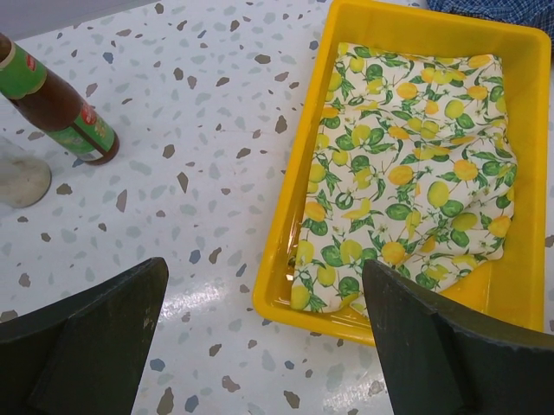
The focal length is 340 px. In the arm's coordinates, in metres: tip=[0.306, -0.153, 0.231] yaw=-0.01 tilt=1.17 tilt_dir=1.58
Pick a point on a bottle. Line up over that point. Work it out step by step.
Bottle: at (41, 95)
Going straight down, the gripper lands at: (281, 298)
Offset right in the image ~ -0.208 m
Offset up in the image ~ 0.165 m
Image right, in the arm's axes = (cos(yaw), sin(yaw)) = (cos(-0.01), sin(-0.01)) = (1.000, -0.010)
Image up, in the arm's axes = (-sin(yaw), cos(yaw)) = (0.010, 1.000)
Move = offset right * image right + offset up * image up = -0.208 * (1.000, -0.010) + 0.165 * (0.010, 1.000) = (-0.206, 0.167) m
Goal = tip + move = (0.306, -0.153) + (-0.206, 0.167) = (0.100, 0.014) m
Distance to move = sqrt((-0.206)**2 + 0.167**2) = 0.265 m
Lined up before moving (within 0.02 m)? 0.265 >= 0.02, so no
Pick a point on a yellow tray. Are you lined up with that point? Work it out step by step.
Yellow tray: at (505, 289)
Going straight down, the gripper lands at: (281, 298)
Offset right in the image ~ 0.217 m
Offset up in the image ~ 0.006 m
Image right, in the arm's axes = (cos(yaw), sin(yaw)) = (cos(-0.01), sin(-0.01)) = (1.000, -0.010)
Image up, in the arm's axes = (-sin(yaw), cos(yaw)) = (0.010, 1.000)
Move = offset right * image right + offset up * image up = 0.217 * (1.000, -0.010) + 0.006 * (0.010, 1.000) = (0.217, 0.004) m
Goal = tip + move = (0.306, -0.153) + (0.217, 0.004) = (0.523, -0.149) m
Distance to move = sqrt(0.217**2 + 0.004**2) = 0.217 m
Lined up (within 0.02 m)? 0.217 >= 0.02, so no
